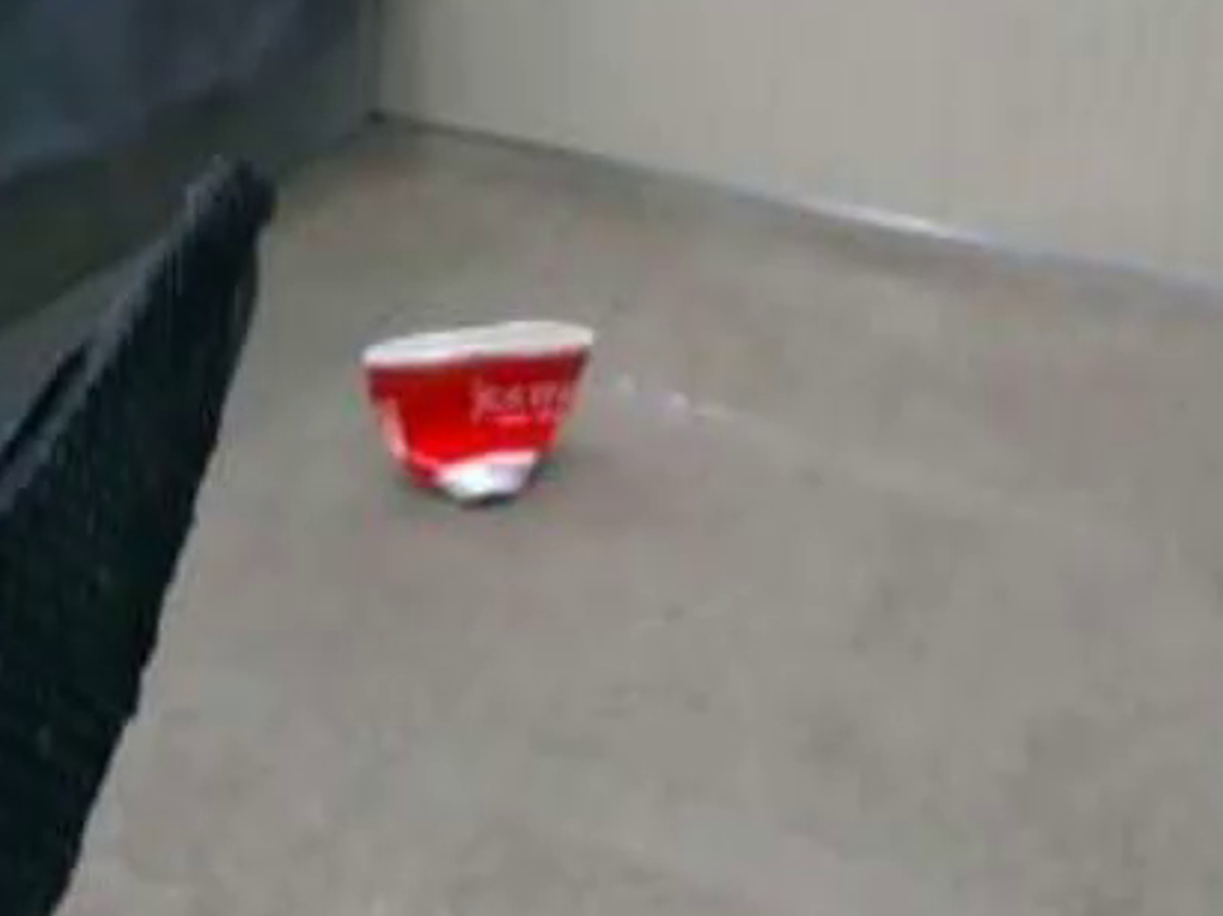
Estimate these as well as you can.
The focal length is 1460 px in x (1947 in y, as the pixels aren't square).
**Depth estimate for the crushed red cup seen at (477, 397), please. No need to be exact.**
1.01 m.

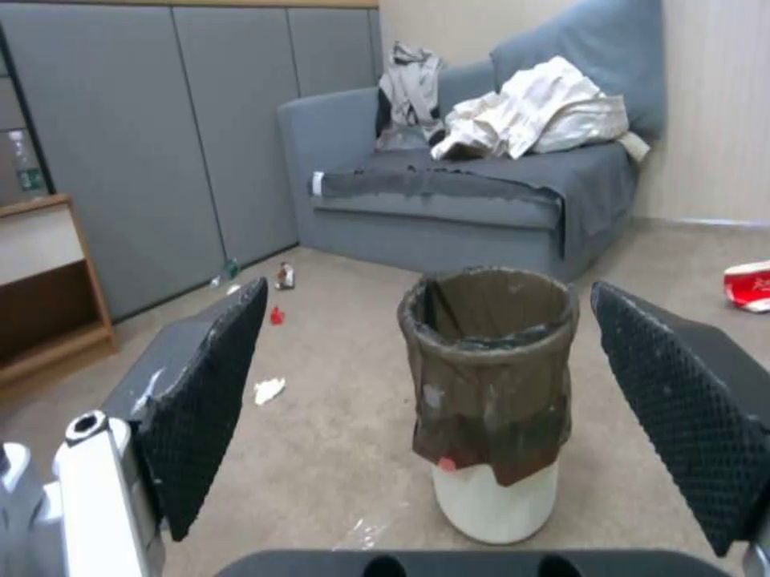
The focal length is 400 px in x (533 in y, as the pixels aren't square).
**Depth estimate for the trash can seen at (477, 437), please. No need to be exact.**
0.51 m.

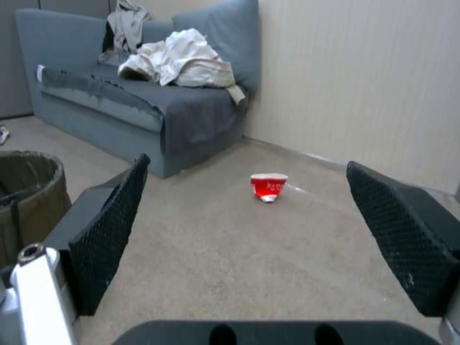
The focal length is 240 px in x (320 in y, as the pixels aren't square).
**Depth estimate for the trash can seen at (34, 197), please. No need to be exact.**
0.41 m.

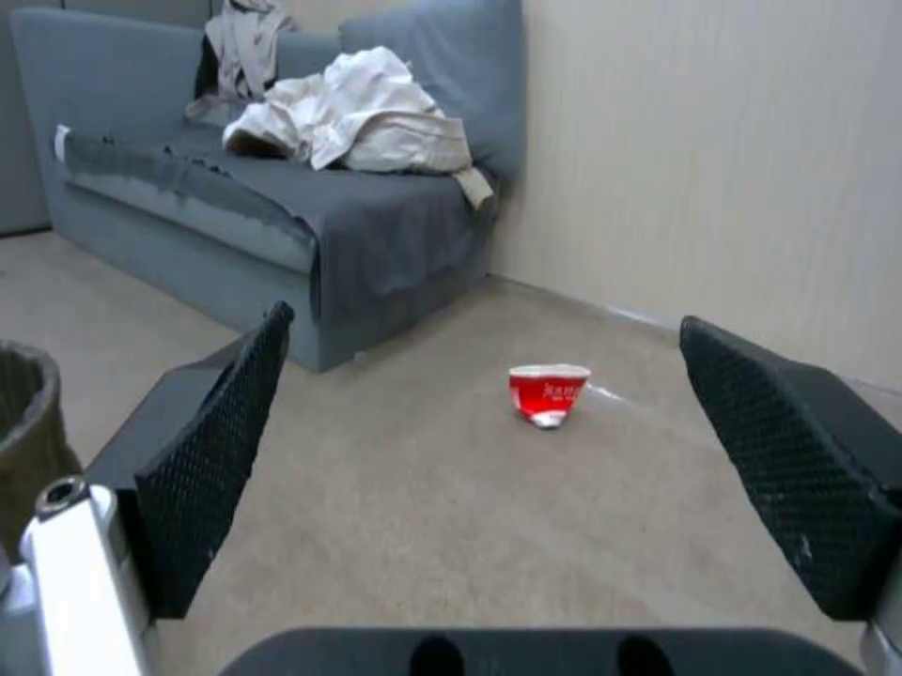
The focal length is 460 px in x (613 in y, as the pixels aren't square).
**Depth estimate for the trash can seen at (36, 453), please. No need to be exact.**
0.36 m.

